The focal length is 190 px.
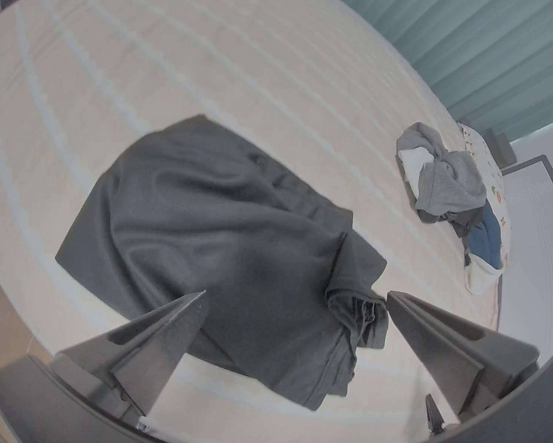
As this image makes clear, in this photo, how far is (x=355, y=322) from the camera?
18.4 centimetres

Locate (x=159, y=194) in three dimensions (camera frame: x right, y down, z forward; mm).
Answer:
(-83, -17, 126)

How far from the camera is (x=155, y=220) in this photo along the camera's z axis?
0.126 metres

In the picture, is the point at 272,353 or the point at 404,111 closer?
the point at 272,353

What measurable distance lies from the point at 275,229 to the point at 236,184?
0.169 feet

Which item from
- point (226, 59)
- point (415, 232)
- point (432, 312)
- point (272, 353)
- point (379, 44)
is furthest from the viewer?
point (379, 44)

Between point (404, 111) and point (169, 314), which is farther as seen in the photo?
point (404, 111)

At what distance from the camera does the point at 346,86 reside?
1.042ft

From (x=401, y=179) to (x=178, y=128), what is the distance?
36.5 centimetres

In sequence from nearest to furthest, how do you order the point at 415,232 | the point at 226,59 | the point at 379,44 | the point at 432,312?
the point at 432,312
the point at 226,59
the point at 415,232
the point at 379,44

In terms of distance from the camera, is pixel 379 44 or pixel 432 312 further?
pixel 379 44

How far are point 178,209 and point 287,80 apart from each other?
25.8cm

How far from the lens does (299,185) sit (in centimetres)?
20.5

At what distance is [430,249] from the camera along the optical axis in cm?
31.2

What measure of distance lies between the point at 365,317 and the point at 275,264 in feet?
0.387

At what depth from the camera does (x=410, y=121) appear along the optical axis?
40.7 cm

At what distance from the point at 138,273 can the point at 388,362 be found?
32.2cm

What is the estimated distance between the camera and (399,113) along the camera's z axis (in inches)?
15.40

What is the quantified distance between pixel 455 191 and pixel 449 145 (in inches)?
19.75

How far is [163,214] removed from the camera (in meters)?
0.127

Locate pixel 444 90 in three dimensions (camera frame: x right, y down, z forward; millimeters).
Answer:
(1132, -871, 839)

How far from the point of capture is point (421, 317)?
6.1 centimetres

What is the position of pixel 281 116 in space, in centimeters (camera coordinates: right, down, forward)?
(0.4, -13.8, 23.3)
